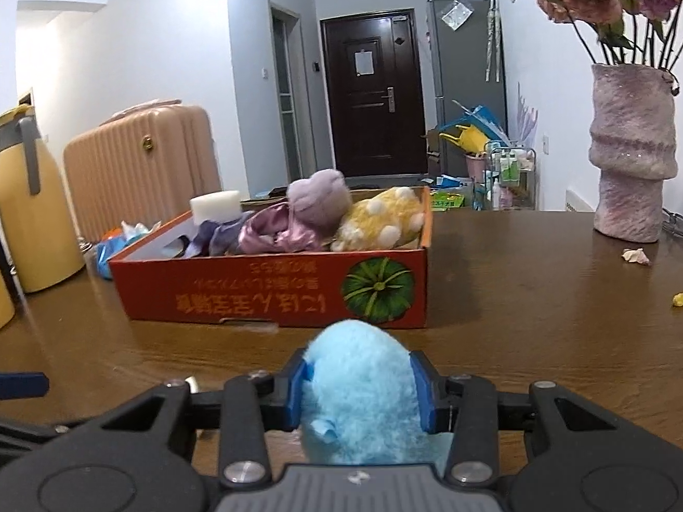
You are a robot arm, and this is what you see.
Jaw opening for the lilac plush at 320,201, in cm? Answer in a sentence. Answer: The width across the lilac plush at 320,201 works out to 5.7 cm.
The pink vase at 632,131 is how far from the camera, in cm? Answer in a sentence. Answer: The estimated depth of the pink vase at 632,131 from the camera is 37.4 cm.
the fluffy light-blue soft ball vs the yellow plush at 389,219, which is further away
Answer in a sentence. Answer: Given the fluffy light-blue soft ball and the yellow plush at 389,219, the farther one from the lens is the yellow plush.
